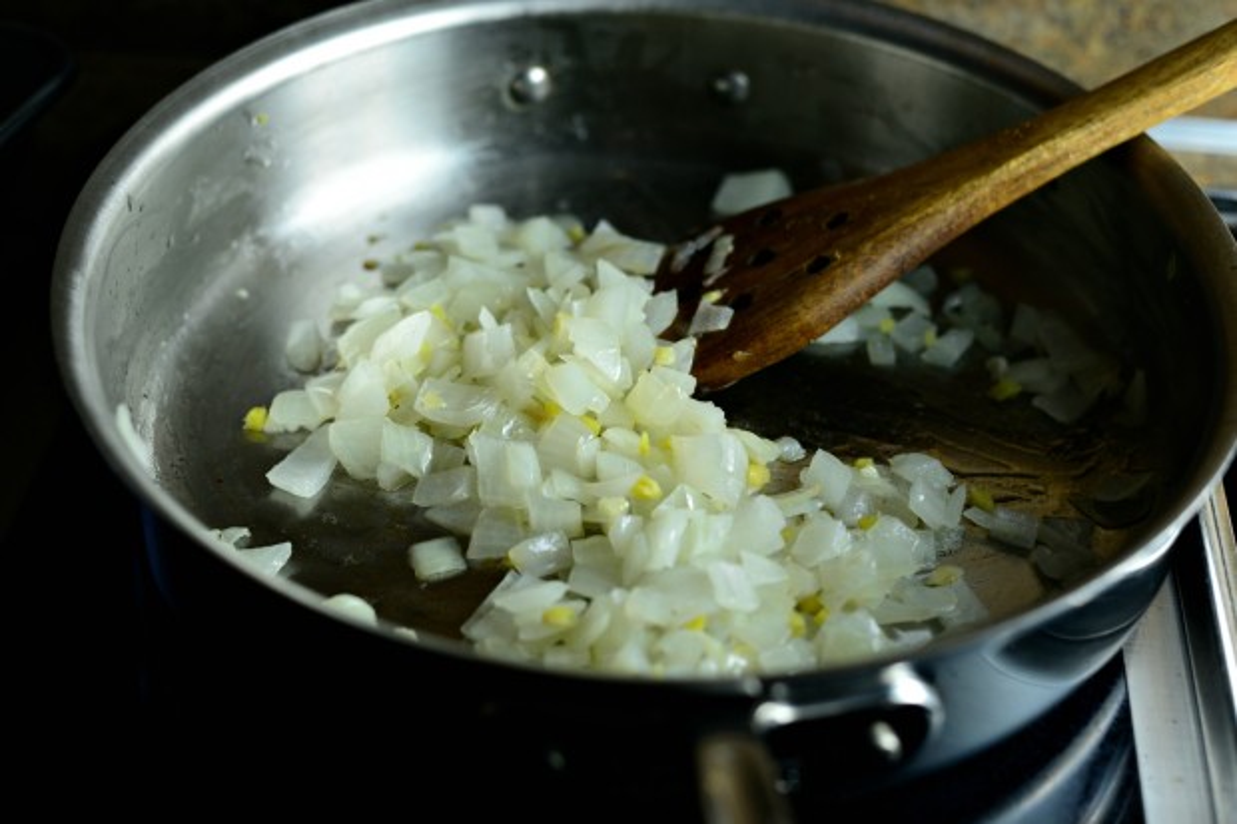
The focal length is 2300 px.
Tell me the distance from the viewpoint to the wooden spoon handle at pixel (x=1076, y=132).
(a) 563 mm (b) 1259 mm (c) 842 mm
a
